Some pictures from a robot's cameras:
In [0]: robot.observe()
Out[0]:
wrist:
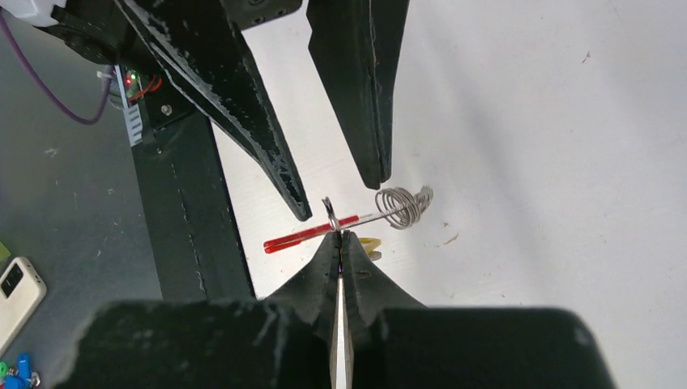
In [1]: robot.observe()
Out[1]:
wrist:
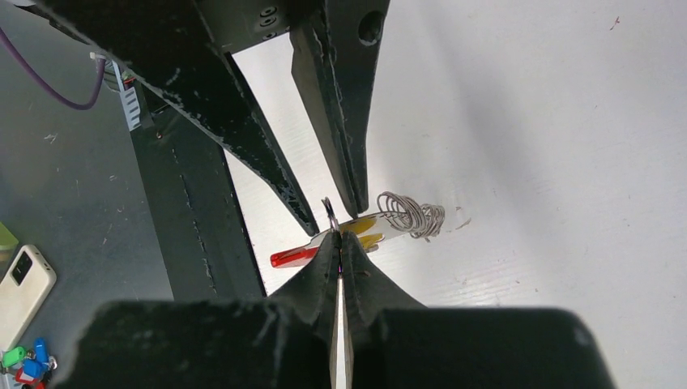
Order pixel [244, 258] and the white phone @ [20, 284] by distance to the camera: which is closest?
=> Closer: pixel [244, 258]
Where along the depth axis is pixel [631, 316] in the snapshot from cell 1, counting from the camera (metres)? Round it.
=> I'd estimate 0.30 m.
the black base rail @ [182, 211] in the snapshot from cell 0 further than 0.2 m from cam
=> yes
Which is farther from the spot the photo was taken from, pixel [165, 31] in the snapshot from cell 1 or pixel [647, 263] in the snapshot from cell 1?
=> Looks like pixel [647, 263] in the snapshot from cell 1.
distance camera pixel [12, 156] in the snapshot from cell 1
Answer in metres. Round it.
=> That's 0.55 m.
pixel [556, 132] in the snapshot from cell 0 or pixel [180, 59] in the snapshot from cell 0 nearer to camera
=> Pixel [180, 59] in the snapshot from cell 0 is closest.
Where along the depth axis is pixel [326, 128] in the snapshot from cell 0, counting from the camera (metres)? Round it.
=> Roughly 0.40 m from the viewpoint.
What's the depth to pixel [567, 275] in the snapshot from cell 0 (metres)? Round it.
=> The depth is 0.32 m.
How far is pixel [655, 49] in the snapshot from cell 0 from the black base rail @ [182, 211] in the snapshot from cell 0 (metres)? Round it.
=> 0.53 m
